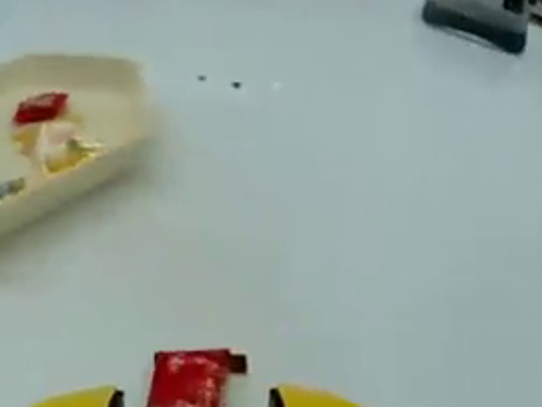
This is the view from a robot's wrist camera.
Depth-wise, the spot at pixel (454, 249) exceeds the spot at pixel (492, 379) by 10.3cm.
The spot at pixel (334, 357) appears at a camera distance of 24.4cm.
Along the camera's viewing axis, the spot at pixel (368, 343) is 25.0cm out.
